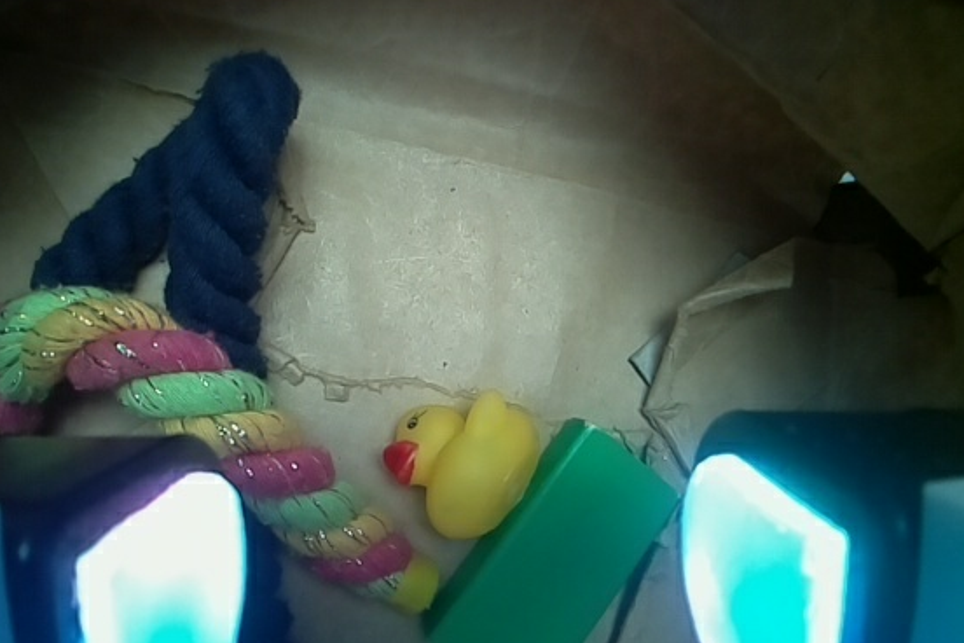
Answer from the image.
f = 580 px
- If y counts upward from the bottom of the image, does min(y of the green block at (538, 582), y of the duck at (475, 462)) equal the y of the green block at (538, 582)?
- Yes.
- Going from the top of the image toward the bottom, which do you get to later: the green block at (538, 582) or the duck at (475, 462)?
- The green block.
